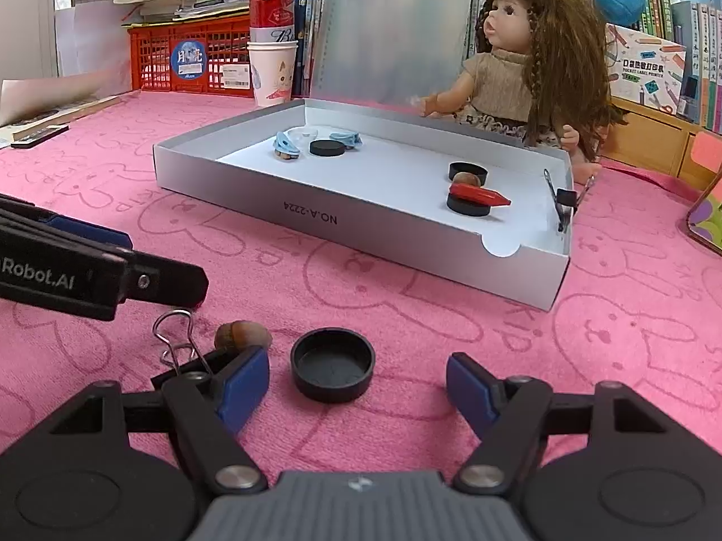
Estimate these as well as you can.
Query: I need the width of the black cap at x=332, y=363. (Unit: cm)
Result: around 3.2 centimeters
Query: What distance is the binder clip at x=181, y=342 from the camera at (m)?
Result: around 0.174 meters
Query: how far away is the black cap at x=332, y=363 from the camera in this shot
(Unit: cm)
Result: around 16.0 centimeters
